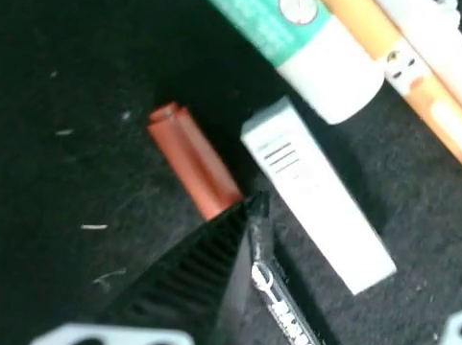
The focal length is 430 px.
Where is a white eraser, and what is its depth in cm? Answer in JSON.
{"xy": [276, 137], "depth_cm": 12.8}
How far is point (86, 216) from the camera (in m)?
0.140
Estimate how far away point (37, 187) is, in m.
0.136
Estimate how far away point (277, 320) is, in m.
0.153
